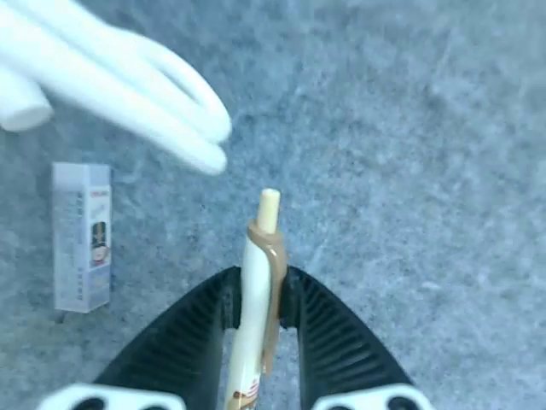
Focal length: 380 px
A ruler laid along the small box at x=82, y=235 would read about 2.4 inches.
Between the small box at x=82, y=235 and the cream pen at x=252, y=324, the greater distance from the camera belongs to the small box.
